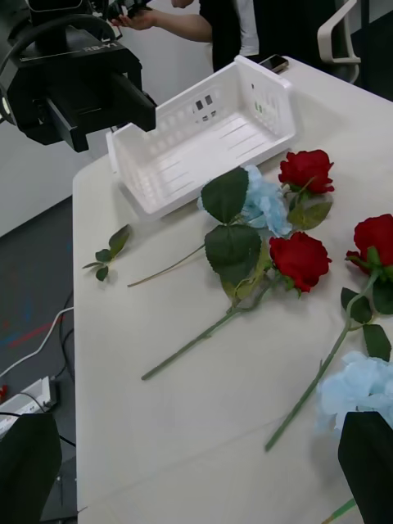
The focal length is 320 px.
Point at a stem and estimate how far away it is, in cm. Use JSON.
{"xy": [374, 275], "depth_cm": 38.6}
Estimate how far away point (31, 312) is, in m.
1.92
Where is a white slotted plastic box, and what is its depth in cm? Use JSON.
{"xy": [243, 111], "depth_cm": 79.3}
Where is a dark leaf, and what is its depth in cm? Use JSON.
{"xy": [225, 197], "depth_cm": 46.2}
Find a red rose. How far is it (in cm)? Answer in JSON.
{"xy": [303, 259], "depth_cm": 41.5}
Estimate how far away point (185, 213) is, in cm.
66.1
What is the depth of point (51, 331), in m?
1.75
